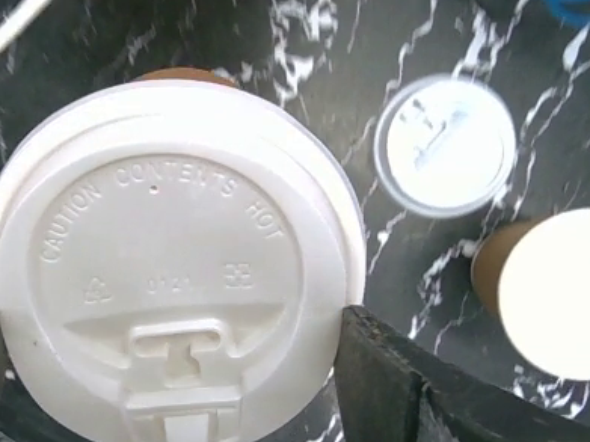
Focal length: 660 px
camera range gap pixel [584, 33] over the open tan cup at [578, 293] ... 3.5 in.
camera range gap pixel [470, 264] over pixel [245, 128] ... 12.5 in.
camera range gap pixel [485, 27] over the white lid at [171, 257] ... 12.0 in.
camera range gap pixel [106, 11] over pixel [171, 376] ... 11.1 in.
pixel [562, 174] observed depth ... 17.6 in.
